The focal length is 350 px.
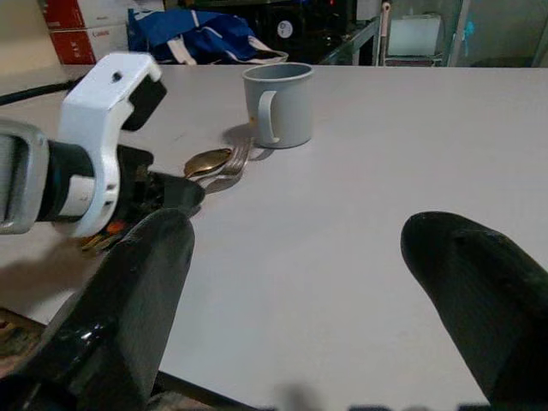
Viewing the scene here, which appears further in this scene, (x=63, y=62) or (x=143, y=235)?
(x=63, y=62)

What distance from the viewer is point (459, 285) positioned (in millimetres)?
79

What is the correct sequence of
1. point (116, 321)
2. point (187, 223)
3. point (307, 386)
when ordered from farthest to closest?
point (307, 386), point (187, 223), point (116, 321)

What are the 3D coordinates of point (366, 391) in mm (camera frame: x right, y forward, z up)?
(48, 176, -95)

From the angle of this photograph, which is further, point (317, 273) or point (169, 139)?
point (169, 139)

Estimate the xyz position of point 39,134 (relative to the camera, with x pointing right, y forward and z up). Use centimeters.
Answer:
(-11.7, 17.4, 3.5)

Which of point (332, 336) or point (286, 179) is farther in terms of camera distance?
point (286, 179)

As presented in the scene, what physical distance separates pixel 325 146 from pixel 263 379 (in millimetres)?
286

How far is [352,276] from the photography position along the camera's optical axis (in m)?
0.237

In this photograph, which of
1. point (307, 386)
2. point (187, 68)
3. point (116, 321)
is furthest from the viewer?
point (187, 68)

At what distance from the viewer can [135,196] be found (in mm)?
240

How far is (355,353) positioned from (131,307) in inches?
6.33

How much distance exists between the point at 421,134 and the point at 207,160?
0.842 feet

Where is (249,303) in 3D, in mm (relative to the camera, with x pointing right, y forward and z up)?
(-16, 229, -66)

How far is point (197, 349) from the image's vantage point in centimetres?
20.6

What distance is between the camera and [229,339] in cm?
20.9

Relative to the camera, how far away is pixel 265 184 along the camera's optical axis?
1.160 ft

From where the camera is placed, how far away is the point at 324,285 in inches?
9.21

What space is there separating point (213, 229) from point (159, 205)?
53 millimetres

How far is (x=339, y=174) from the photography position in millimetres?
358

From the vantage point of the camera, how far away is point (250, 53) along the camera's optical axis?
916 mm

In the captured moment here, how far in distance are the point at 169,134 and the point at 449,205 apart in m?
0.358

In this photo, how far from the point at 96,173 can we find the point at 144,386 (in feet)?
0.539
